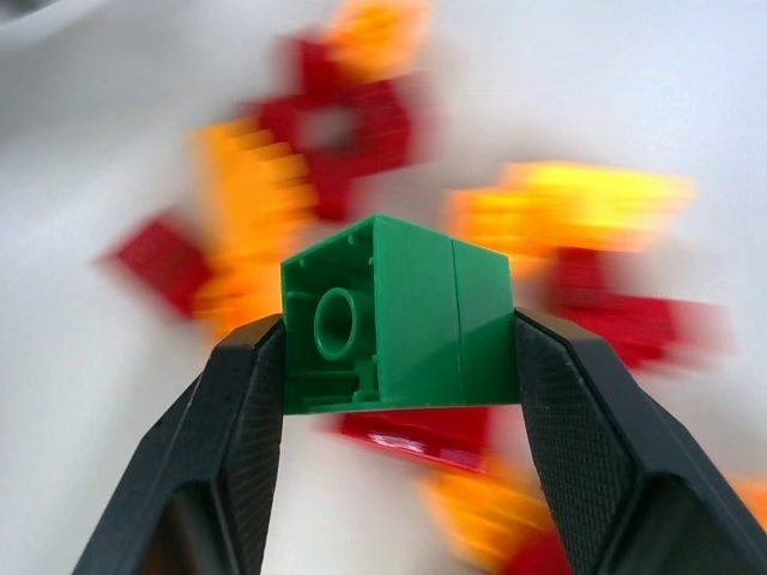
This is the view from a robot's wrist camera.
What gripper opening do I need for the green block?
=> Around 5.0 centimeters, I'd say.
